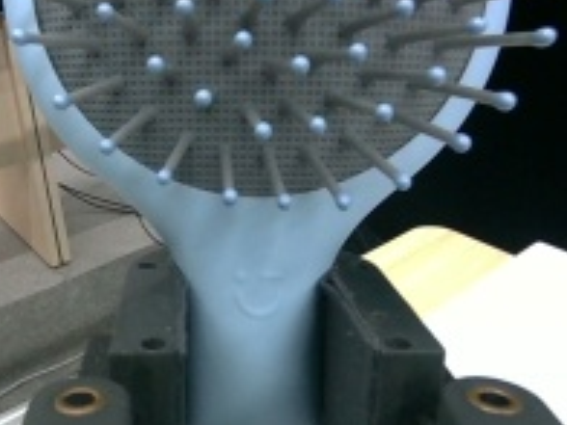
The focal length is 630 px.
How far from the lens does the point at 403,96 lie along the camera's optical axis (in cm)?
8.7

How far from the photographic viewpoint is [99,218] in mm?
1981

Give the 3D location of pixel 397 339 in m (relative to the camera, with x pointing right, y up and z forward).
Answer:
(0.014, -0.016, 0.080)

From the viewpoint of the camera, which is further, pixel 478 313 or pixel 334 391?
pixel 478 313

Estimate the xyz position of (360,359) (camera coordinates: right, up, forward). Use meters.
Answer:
(0.010, -0.019, 0.081)

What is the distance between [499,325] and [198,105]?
390 mm

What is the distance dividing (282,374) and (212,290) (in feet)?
0.05

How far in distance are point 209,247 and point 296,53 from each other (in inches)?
1.12

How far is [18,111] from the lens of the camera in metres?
1.47

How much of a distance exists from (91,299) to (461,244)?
1241mm

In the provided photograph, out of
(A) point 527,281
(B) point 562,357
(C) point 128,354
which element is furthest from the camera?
(A) point 527,281

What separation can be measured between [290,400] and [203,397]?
0.043 ft

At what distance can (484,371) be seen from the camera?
390 mm

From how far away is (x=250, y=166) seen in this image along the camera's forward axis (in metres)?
0.09

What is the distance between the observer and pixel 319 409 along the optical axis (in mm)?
97

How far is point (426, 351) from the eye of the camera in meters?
0.08

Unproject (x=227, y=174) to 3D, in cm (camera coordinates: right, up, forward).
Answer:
(-0.7, 0.5, 8.1)

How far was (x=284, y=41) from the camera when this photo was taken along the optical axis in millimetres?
83

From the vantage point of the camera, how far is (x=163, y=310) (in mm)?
84

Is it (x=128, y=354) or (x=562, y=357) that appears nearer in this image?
(x=128, y=354)

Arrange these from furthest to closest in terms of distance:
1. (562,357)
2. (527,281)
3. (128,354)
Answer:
1. (527,281)
2. (562,357)
3. (128,354)

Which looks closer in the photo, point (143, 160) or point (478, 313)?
point (143, 160)

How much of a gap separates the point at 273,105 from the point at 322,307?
0.03m
